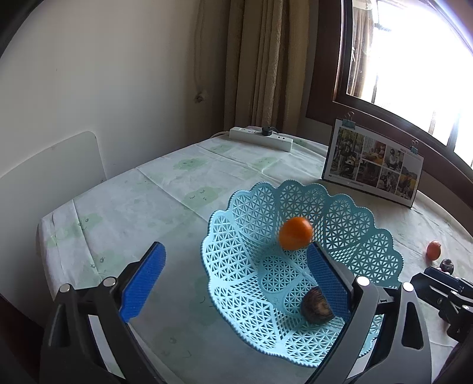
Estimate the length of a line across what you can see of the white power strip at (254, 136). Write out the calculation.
Real size ≈ 18.7 cm
Edge pixels: (229, 130), (292, 145)
Size in the image = √((292 − 229)² + (145 − 130)²) = 65 px
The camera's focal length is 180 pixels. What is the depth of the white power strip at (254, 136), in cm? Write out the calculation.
Distance = focal length × real size / size in the image = 180 × 18.7 / 65 = 51.8 cm
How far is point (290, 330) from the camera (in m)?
0.120
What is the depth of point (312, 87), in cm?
69.6
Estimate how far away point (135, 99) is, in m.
0.511
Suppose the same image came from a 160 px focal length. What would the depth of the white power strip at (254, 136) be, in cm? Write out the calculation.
Distance = focal length × real size / size in the image = 160 × 18.7 / 65 = 46.0 cm
